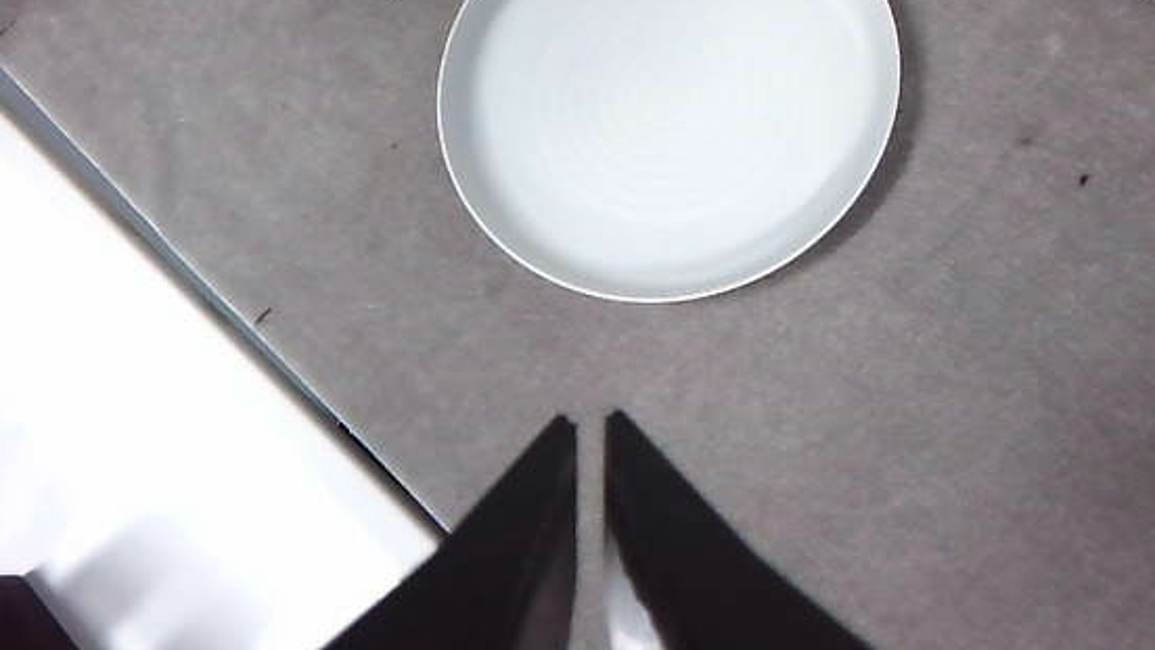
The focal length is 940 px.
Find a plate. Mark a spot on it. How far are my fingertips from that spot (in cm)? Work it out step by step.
Where the fingertips would meet: at (593, 444), depth ~ 12.3 cm
Plate: at (668, 76), depth ~ 39.4 cm
Forward = object depth - fingertip depth = 39.4 - 12.3 = 27.1 cm
Right of the fingertips ~ 3.4 cm
Down from the fingertips ~ -8.9 cm
Straight-line distance = sqrt(forward**2 + right**2 + down**2) = sqrt(27.1**2 + 3.4**2 + (-8.9)**2) = 28.7 cm
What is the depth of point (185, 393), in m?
0.40
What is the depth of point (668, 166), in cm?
38.3
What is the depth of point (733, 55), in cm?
39.1
